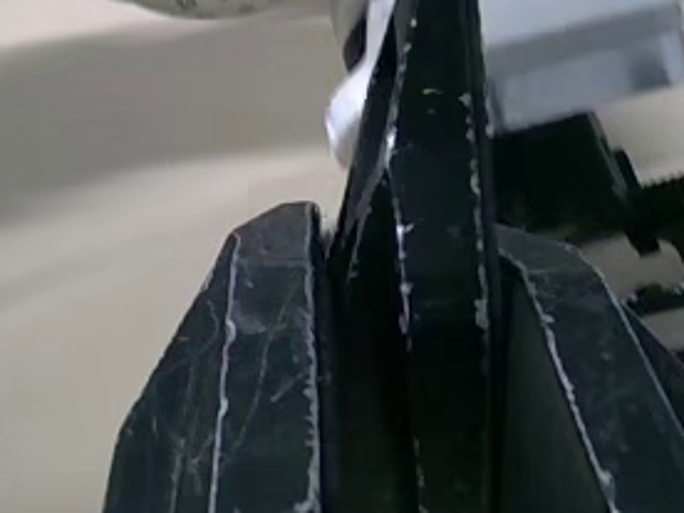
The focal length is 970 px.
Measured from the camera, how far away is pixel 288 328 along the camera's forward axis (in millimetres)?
71

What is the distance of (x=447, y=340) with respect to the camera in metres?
0.075

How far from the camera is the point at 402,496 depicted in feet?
0.265

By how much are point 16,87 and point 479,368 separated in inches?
10.26

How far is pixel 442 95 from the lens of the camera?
0.079 meters

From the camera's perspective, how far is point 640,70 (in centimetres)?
15.2

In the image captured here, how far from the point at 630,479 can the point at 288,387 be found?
22 millimetres

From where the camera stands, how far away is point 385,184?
7.7 centimetres

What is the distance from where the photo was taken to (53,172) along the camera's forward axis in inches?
11.04

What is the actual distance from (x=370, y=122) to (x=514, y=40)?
67 mm

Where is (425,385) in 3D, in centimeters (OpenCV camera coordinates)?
(0.6, 0.9, 7.6)

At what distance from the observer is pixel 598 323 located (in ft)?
0.239

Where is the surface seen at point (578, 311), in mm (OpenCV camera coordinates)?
(18, 4, 74)

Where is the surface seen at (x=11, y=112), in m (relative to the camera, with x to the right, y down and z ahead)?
(-0.102, -0.045, 0.296)

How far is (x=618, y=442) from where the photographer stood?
64mm

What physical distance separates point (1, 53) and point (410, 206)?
0.271 metres
